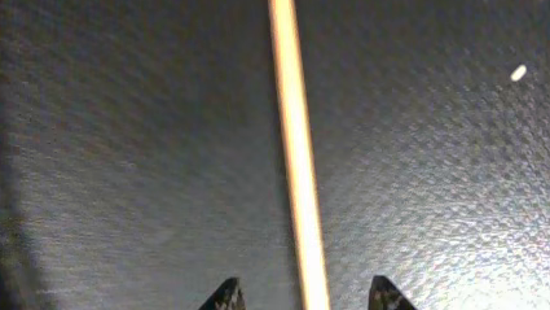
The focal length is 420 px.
What's the depth of the surface at (75, 82) in this frame? Tell me briefly.
Estimated at 12.9 cm.
If I'm looking through this camera, how far away is the surface at (423, 227)? Tell me briefly.
I'd say 14.7 cm.
Tell me how far into the scene the surface at (232, 306) sits, measured from the camera. Tell me briefly.
It's about 8.1 cm away.
Please tell me the depth of the surface at (456, 274) as seen from the camera. Tell me briefly.
The surface at (456, 274) sits about 15.2 cm away.
